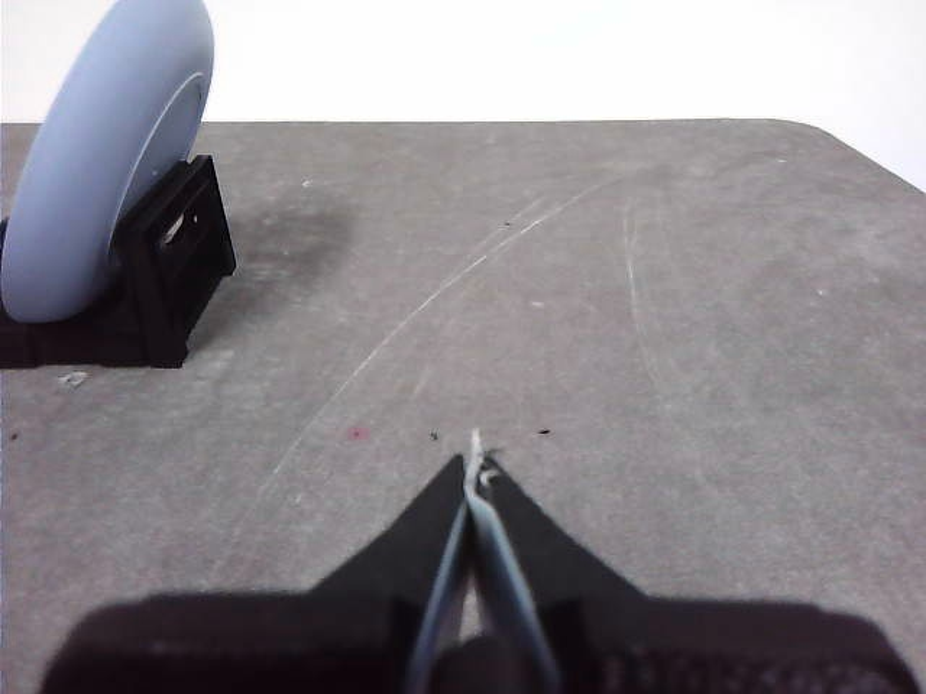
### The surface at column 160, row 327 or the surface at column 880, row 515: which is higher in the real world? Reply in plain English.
It's the surface at column 160, row 327.

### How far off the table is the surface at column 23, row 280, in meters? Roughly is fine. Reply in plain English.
Its height is 0.07 meters.

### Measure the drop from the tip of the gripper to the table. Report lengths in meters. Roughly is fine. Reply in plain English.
I'd estimate 0.11 meters.

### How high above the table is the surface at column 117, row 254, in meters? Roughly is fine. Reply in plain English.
It's 0.07 meters up.

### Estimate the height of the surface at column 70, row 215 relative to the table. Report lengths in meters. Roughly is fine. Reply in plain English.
Its height is 0.10 meters.

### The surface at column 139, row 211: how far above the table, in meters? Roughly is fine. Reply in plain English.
It's 0.08 meters up.

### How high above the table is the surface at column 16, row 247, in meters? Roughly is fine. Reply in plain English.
It's 0.09 meters up.

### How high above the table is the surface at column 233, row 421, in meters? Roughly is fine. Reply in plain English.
Its height is 0.00 meters.

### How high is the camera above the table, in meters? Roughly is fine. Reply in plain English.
It's 0.21 meters up.

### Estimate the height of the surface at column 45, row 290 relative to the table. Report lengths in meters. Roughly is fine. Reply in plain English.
It's 0.06 meters up.

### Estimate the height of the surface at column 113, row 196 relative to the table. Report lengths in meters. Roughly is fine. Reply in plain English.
It's 0.10 meters up.

